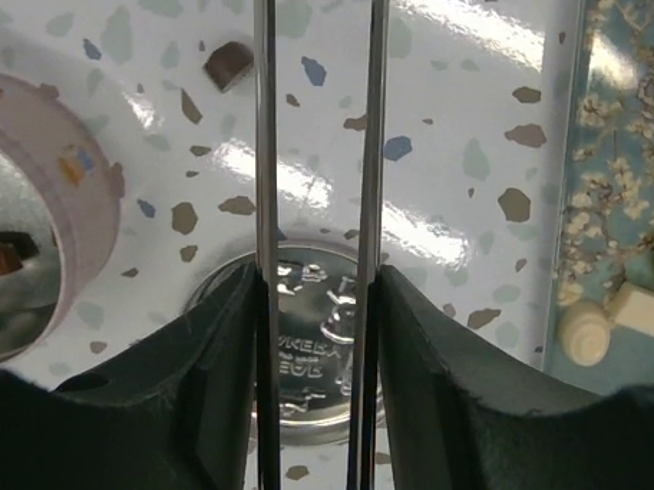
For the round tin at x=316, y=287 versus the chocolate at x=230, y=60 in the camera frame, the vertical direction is down.
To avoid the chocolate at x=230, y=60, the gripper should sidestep right.
